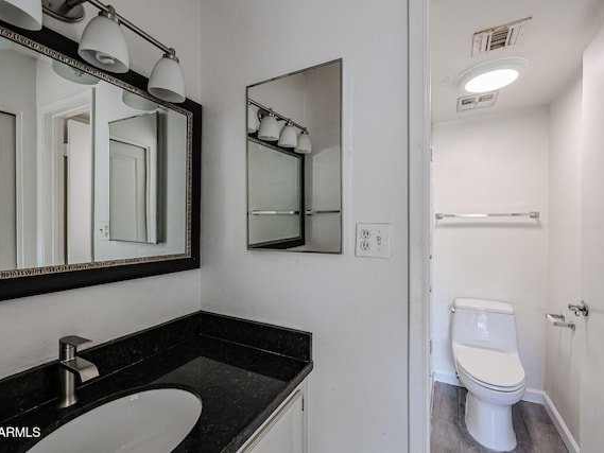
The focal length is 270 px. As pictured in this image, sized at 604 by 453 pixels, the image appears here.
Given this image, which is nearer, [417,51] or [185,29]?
[417,51]

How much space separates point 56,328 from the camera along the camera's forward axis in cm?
80

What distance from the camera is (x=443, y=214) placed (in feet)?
7.77

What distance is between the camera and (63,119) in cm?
81

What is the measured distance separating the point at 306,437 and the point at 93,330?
83cm

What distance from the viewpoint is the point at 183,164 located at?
1.17 meters

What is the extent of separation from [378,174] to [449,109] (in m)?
1.74

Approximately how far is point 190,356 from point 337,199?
805mm

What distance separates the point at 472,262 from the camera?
229 cm

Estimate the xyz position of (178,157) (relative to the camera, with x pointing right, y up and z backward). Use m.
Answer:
(-0.52, 0.29, -1.16)

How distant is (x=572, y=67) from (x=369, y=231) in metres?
1.79

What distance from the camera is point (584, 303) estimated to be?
4.01 ft

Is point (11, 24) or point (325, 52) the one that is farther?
point (325, 52)

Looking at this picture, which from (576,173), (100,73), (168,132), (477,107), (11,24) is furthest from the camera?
(477,107)

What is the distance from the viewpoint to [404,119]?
0.87m

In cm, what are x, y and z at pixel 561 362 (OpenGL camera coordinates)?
(176, -92, -183)

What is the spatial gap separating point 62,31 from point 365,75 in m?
0.93

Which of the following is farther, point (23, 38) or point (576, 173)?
point (576, 173)

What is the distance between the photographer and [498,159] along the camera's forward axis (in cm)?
222

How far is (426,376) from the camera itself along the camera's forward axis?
841mm

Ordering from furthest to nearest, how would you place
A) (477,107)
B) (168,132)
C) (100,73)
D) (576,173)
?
(477,107) > (576,173) > (168,132) > (100,73)

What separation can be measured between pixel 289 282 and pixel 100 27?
3.20ft

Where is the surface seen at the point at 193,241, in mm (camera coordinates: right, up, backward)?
(-486, -67, -1225)
